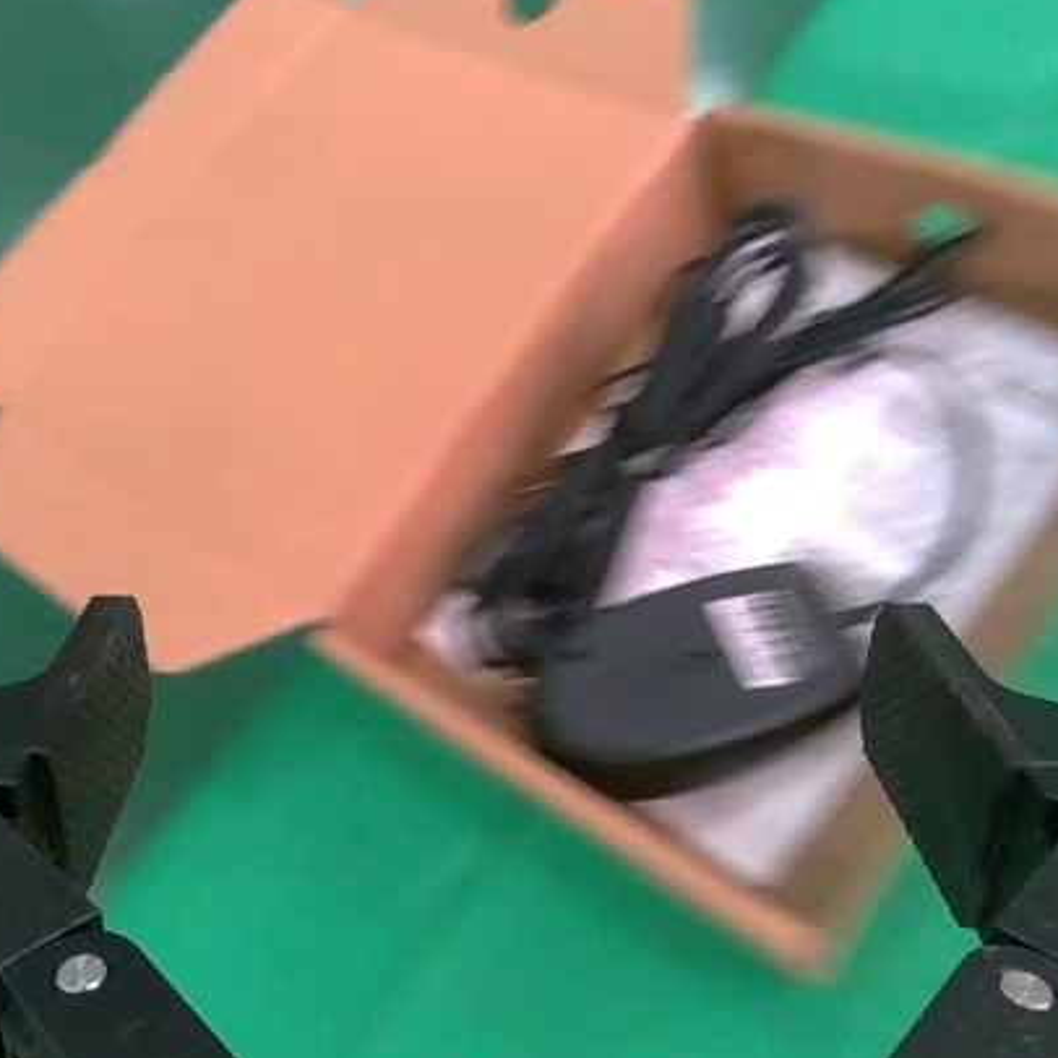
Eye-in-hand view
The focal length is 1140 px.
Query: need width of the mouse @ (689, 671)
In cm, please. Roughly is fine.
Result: 5 cm.
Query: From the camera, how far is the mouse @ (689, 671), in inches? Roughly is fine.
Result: 13 in.
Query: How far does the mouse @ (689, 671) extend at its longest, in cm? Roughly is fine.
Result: 10 cm.
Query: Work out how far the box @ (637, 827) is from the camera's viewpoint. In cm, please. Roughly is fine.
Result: 33 cm.
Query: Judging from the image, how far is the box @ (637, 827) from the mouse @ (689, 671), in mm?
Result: 50 mm.
